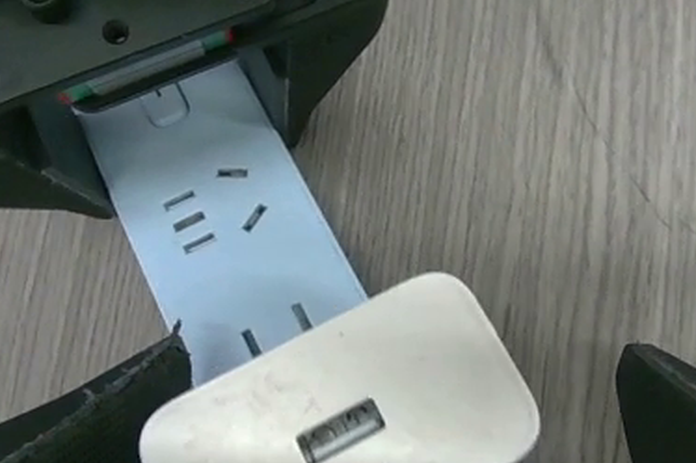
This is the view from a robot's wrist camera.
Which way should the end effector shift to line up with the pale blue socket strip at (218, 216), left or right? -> Left
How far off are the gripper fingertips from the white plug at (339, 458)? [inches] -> 2in
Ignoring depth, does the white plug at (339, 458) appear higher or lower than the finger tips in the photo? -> Lower
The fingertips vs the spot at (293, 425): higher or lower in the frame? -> Higher
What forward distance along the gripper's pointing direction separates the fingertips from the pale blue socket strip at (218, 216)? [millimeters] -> 40mm
